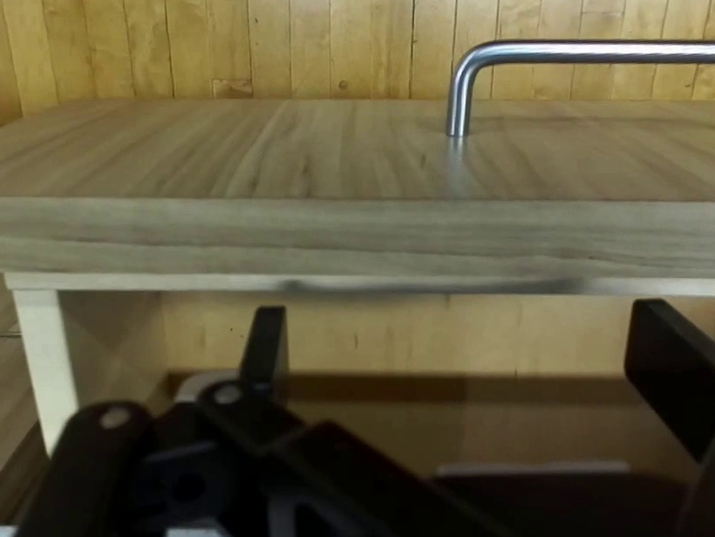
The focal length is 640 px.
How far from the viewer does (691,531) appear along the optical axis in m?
0.076

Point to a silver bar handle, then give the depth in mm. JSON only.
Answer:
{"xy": [613, 51], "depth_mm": 234}

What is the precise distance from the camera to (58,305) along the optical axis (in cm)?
18.3

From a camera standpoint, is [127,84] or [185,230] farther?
[127,84]

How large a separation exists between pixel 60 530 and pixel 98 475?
11mm

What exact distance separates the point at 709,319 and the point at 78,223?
256 millimetres

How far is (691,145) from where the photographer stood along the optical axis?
0.674 feet

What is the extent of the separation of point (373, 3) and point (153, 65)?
1.096 ft

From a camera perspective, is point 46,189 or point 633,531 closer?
point 633,531

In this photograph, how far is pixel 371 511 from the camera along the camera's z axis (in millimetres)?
82

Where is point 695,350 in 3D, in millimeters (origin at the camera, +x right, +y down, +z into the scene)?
(69, 17, 134)

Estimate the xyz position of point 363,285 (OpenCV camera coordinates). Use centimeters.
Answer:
(0.1, 0.4, 15.8)

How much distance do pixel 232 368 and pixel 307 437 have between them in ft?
0.663

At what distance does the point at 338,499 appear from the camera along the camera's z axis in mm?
84

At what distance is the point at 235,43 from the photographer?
92.2 cm

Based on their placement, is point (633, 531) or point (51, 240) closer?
point (633, 531)

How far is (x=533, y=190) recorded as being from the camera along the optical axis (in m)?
0.157

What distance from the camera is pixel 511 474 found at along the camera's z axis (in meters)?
0.099
